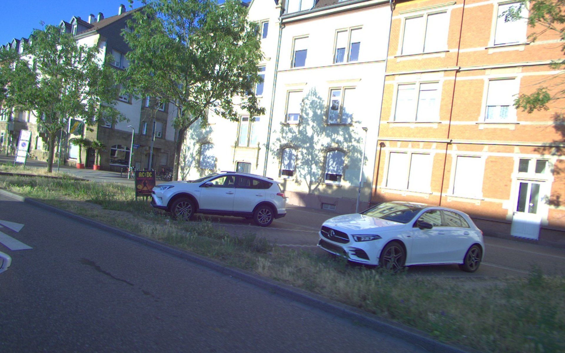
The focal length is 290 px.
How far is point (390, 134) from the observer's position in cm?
1597

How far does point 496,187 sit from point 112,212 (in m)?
15.8

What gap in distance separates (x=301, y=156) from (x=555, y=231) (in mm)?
12859

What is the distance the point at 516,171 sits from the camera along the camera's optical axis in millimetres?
13208

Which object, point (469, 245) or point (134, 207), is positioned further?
point (134, 207)

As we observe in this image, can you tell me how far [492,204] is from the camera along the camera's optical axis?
13.6 m

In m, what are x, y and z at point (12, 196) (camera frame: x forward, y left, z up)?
(9.23, 8.63, -0.37)

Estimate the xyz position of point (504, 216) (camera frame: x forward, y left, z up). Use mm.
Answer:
(13373, -10165, -1436)

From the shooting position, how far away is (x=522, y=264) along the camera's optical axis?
8.77m

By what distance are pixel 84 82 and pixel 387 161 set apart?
834 inches

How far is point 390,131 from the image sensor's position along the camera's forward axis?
1595 cm

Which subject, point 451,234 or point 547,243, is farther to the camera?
point 547,243

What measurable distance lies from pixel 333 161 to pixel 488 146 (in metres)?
7.88

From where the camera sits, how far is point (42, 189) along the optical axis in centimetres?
1088

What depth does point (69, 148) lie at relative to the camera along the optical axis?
35585mm

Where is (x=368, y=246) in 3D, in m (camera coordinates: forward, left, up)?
(5.51, -1.61, -1.12)

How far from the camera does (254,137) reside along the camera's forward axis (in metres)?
21.0

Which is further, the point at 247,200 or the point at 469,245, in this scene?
the point at 247,200

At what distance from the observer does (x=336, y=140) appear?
58.0ft

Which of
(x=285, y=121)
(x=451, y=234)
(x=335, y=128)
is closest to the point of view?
(x=451, y=234)

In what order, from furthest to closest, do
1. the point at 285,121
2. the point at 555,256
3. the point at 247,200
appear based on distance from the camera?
the point at 285,121 → the point at 555,256 → the point at 247,200

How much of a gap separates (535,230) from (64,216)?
1774 cm

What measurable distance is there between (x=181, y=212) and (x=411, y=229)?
6386 millimetres
